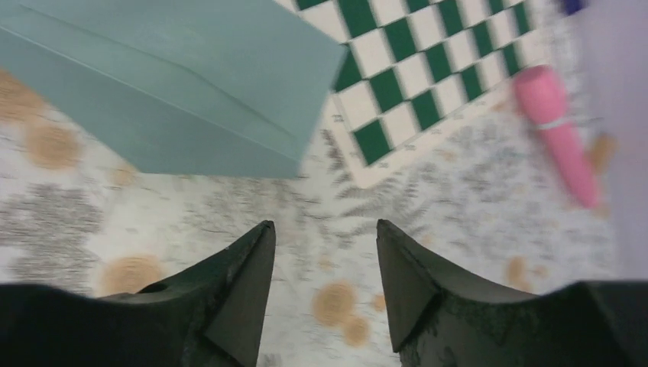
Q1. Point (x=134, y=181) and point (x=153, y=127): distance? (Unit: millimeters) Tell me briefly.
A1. As the crow flies, point (x=134, y=181) to point (x=153, y=127) is 41 millimeters.

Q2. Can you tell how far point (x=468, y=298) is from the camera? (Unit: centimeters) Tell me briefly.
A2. Along the camera's viewing axis, point (x=468, y=298) is 6.3 centimeters out.

